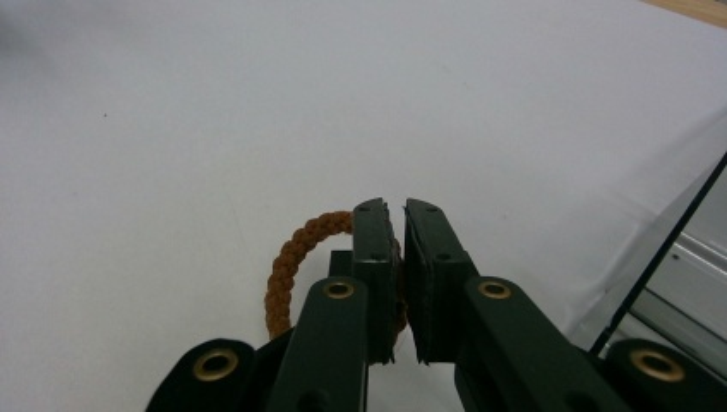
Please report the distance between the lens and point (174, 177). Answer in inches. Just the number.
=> 7.5
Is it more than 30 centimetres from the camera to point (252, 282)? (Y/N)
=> N.
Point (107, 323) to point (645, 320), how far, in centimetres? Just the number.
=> 20.8
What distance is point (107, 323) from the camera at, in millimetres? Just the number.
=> 146
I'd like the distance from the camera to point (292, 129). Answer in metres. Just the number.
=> 0.210
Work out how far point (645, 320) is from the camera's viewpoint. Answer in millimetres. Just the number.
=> 140
